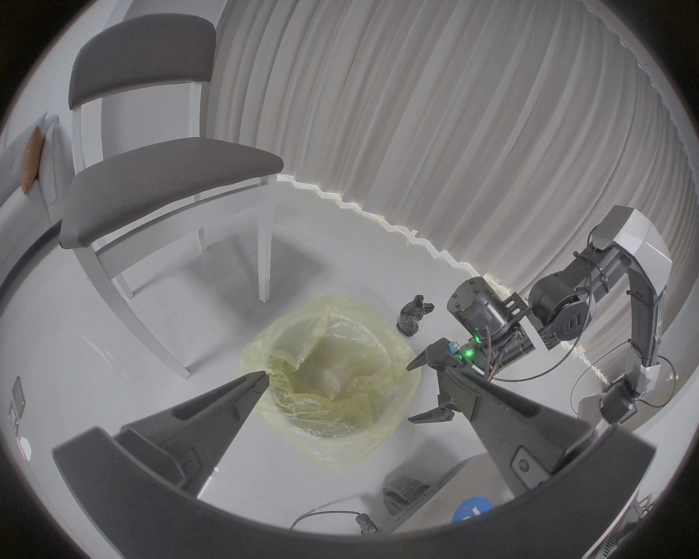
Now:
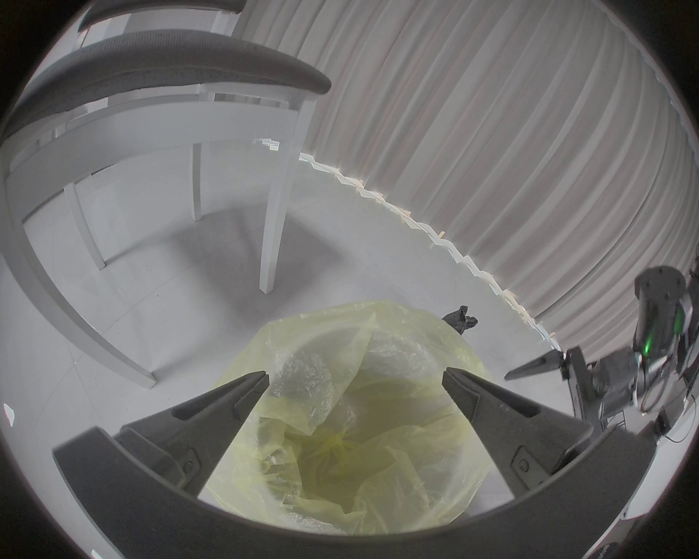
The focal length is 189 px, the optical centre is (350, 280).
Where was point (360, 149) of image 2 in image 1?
[334, 166]
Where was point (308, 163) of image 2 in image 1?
[290, 183]
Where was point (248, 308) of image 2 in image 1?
[252, 314]
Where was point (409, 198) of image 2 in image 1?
[382, 204]
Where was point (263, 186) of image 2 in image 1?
[252, 213]
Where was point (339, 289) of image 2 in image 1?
[321, 293]
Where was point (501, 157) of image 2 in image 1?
[461, 156]
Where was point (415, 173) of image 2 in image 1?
[385, 181]
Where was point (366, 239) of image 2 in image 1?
[344, 248]
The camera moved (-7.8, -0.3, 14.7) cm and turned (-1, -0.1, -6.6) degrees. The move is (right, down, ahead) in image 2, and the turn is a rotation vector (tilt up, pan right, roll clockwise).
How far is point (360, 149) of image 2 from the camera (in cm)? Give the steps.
Same point in image 1: (334, 166)
Lens distortion: too large to triangulate
Depth by eye ~ 105.8 cm
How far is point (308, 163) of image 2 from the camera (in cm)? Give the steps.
Same point in image 1: (290, 183)
Lens distortion: too large to triangulate
Depth by eye ~ 121.5 cm
